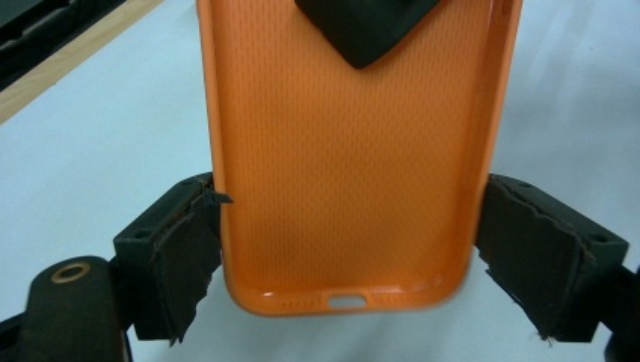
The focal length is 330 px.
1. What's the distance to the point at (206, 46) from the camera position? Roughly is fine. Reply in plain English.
Close to 3 inches.
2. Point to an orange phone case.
(355, 159)
